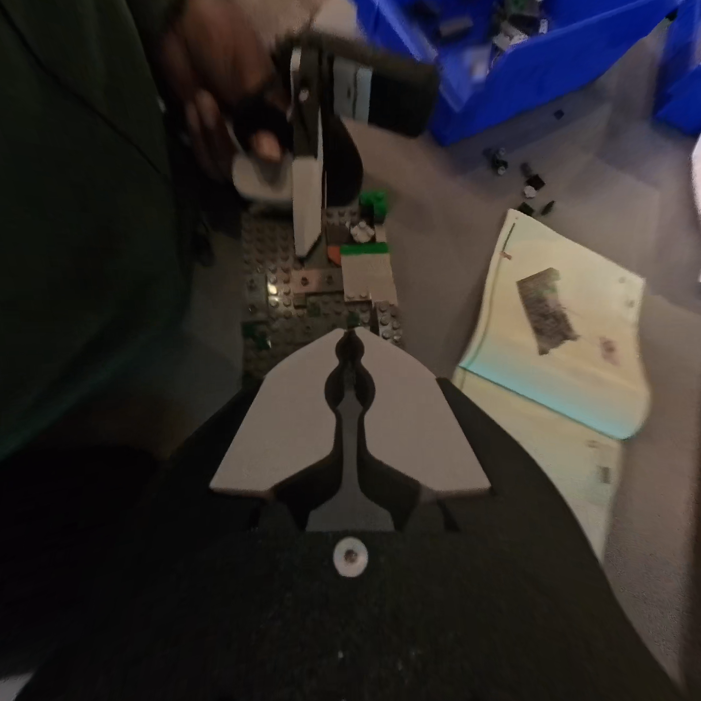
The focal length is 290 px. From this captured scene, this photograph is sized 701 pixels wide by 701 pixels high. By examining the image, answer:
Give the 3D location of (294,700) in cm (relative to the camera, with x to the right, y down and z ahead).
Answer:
(-0.7, 4.3, 3.6)

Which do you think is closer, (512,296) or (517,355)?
(517,355)

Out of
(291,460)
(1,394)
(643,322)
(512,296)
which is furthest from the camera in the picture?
(643,322)

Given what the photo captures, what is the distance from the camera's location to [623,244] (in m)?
0.339

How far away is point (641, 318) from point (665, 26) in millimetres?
484

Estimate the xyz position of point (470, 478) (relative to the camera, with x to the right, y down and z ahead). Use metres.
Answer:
(0.027, 0.029, 0.066)

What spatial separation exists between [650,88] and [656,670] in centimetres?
65.5

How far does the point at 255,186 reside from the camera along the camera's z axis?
187mm

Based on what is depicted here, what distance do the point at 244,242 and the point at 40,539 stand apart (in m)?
0.229

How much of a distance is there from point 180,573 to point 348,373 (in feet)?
0.389

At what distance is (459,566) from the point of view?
48 mm

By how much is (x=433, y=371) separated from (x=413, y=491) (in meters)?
0.217

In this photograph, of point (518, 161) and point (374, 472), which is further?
point (518, 161)

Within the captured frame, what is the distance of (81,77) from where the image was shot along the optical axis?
147mm

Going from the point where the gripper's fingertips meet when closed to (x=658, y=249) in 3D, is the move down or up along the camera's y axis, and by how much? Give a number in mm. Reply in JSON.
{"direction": "up", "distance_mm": 110}

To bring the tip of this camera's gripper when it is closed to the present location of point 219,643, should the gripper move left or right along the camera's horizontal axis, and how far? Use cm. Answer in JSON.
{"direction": "left", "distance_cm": 1.8}

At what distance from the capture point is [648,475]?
0.284 m

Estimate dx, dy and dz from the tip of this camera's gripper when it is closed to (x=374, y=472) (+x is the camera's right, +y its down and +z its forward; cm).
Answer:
(0.6, 3.7, -7.4)

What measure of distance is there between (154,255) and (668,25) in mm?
774

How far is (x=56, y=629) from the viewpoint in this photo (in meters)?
0.179

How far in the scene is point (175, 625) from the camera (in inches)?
1.66

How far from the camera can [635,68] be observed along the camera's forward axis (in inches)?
15.96

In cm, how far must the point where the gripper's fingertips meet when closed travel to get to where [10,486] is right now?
24.3

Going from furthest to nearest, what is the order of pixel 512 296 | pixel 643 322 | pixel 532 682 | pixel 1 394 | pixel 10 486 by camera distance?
pixel 643 322, pixel 512 296, pixel 10 486, pixel 1 394, pixel 532 682

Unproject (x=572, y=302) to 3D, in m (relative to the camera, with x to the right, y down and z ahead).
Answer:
(0.233, -0.050, 0.309)

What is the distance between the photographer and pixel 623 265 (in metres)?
0.332
